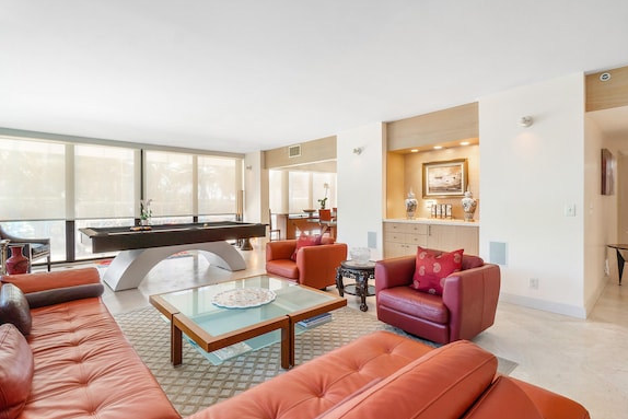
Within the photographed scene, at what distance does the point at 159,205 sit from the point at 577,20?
292 inches

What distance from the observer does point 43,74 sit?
327 cm

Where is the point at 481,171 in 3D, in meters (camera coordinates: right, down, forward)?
(2.14, -0.49, 4.16)

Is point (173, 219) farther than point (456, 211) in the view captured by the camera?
Yes

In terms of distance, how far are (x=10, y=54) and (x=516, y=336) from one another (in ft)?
17.1

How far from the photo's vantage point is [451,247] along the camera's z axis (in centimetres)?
461

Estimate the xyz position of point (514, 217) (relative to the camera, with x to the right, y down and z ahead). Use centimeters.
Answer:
(238, 9, 387)

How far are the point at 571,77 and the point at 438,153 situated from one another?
213 cm

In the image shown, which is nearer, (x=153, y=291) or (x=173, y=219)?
(x=153, y=291)

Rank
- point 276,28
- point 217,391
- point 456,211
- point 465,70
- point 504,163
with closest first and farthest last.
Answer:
point 217,391, point 276,28, point 465,70, point 504,163, point 456,211

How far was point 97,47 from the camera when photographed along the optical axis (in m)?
2.74

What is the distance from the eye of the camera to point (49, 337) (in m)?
1.85

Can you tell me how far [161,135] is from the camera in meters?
6.21

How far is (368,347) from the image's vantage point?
1776 mm

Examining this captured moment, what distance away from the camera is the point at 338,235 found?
6148mm

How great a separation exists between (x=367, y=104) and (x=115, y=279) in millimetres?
4195

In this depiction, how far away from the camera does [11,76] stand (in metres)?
3.28

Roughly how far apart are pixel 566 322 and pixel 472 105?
279 centimetres

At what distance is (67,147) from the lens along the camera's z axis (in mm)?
6127

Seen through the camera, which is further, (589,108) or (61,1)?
(589,108)

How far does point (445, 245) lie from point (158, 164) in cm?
624

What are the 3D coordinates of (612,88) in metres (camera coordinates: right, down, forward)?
(3.01, -1.22, 3.33)

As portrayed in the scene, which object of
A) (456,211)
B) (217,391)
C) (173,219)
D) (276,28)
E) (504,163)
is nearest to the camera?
(217,391)
